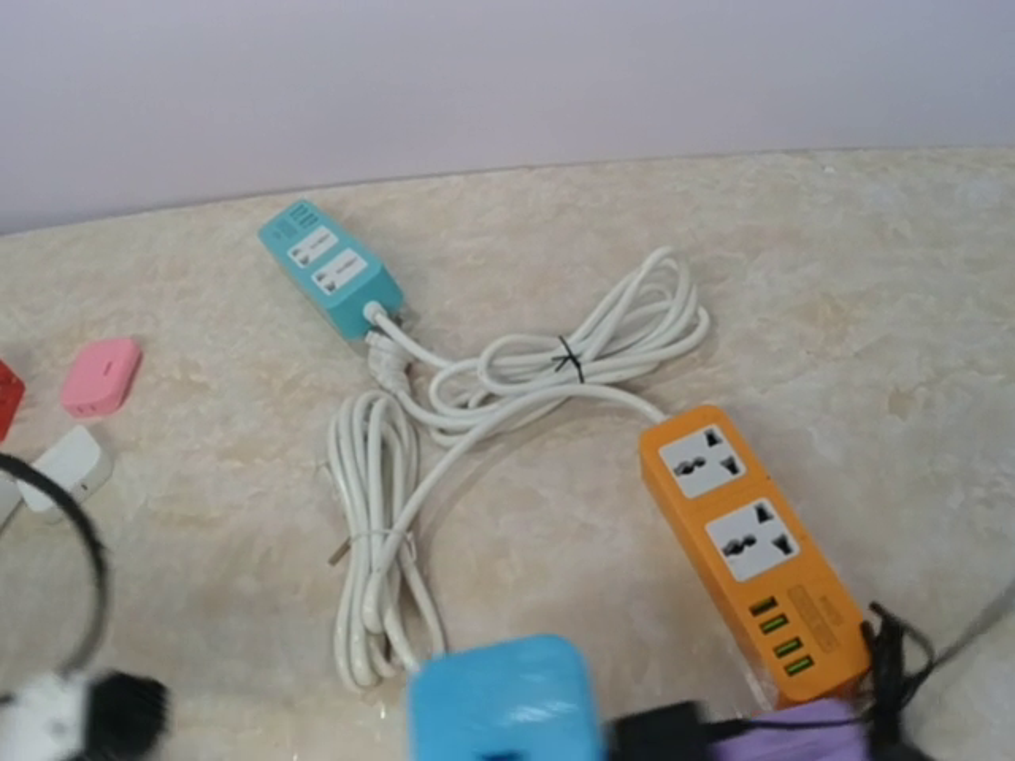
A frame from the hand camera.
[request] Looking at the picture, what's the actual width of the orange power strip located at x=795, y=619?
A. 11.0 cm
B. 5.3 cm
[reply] B
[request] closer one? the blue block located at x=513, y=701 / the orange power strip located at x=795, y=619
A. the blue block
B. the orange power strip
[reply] A
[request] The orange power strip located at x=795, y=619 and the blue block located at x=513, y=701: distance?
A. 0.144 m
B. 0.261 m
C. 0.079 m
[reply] A
